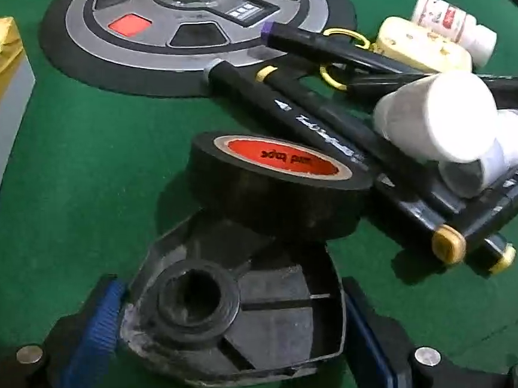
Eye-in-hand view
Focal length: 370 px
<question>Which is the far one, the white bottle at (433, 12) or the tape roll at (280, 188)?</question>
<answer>The more distant is the white bottle.</answer>
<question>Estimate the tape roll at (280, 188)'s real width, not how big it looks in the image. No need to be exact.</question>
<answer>I'd say 5 cm.</answer>
